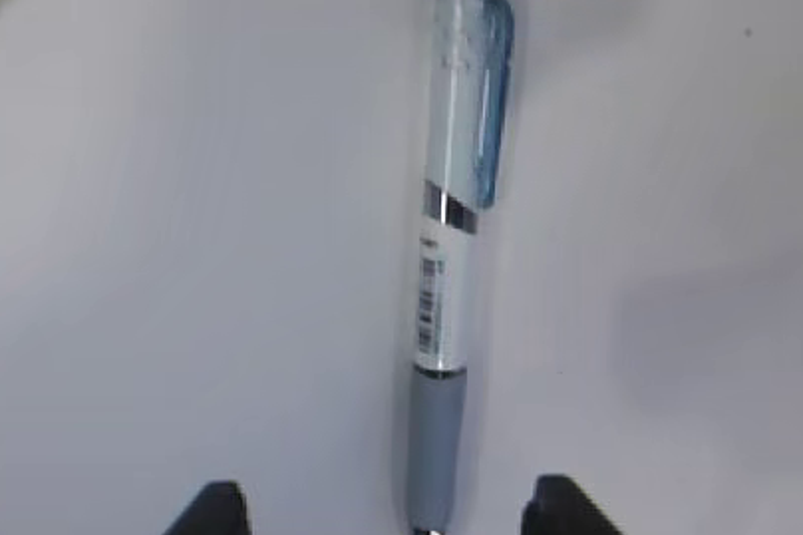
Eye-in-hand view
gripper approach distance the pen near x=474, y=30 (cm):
9.4
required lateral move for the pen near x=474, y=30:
right
